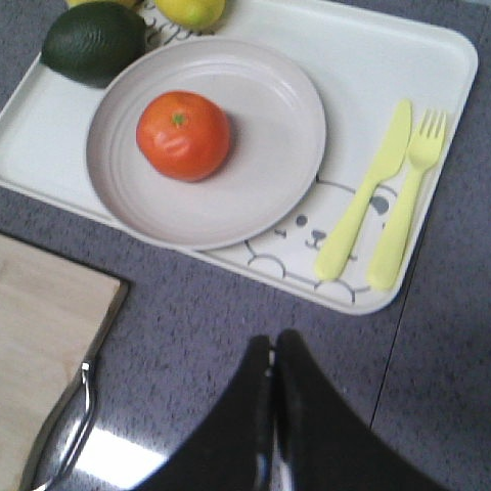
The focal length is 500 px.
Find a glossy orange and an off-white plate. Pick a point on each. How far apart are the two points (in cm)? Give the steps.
Glossy orange: pixel (183, 128), depth ~ 37.3 cm
Off-white plate: pixel (269, 99), depth ~ 44.2 cm
Offset in the image plane ~ 7.5 cm
Depth offset = 44.2 - 37.3 = 6.9 cm
Distance = sqrt(offset in the image plane**2 + depth offset**2) = sqrt(7.5**2 + 6.9**2) = 10.2 cm
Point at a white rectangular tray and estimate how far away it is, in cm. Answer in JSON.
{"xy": [367, 60], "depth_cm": 44.3}
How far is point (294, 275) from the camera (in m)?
0.384
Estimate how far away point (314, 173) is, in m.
0.383
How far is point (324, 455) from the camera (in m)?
0.068
